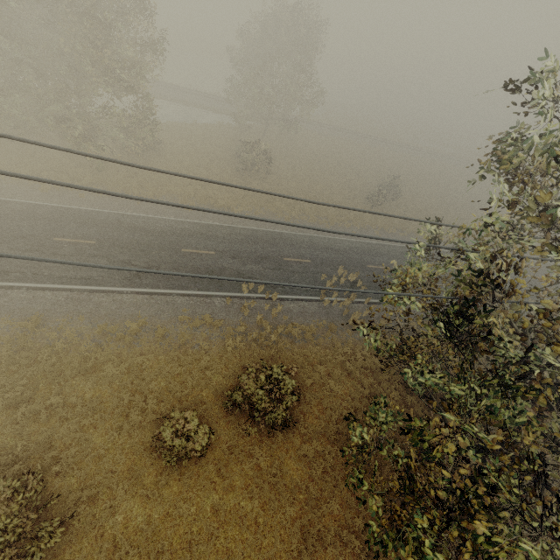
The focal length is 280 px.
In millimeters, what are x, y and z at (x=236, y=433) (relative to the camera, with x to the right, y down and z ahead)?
(-1999, 7087, 12922)

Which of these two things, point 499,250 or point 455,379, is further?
point 455,379

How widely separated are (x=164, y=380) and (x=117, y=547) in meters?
5.91

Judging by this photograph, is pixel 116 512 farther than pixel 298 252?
No

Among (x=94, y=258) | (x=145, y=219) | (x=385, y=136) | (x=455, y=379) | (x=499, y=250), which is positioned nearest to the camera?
(x=499, y=250)

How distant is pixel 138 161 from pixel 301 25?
19553 mm

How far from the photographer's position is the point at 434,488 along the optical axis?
6.80 metres

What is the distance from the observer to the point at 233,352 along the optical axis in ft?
50.7

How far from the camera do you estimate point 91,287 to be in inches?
618

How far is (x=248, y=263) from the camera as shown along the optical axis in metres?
20.1

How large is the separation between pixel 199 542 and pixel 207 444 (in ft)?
10.2

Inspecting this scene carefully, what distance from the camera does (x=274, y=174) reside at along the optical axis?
31797 mm

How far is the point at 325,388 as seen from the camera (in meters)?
15.4

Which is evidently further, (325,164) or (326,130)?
(326,130)

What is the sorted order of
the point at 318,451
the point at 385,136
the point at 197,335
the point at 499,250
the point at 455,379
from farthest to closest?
the point at 385,136 > the point at 197,335 > the point at 318,451 > the point at 455,379 > the point at 499,250

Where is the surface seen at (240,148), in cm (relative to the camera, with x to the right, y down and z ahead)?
(-425, -1406, 2989)

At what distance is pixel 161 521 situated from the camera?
10.3 meters
